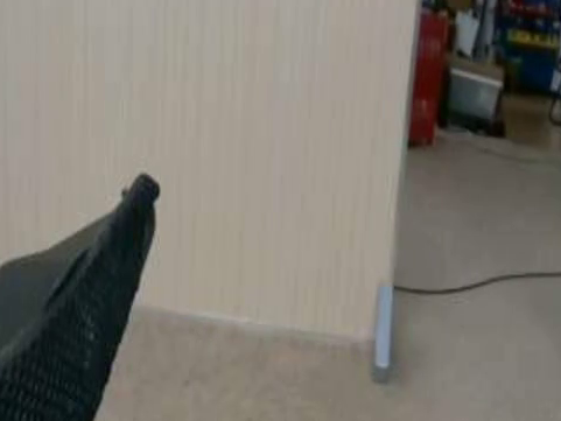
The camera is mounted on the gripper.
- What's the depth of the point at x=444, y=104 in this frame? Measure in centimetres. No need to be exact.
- 354 centimetres.
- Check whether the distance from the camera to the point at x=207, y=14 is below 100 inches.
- Yep.
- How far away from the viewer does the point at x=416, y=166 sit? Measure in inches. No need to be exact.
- 104 inches.
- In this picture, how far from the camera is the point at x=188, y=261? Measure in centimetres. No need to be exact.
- 121 centimetres.
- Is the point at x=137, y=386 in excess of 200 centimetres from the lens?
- Nope.
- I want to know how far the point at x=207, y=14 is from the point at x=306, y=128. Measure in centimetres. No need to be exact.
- 25 centimetres.
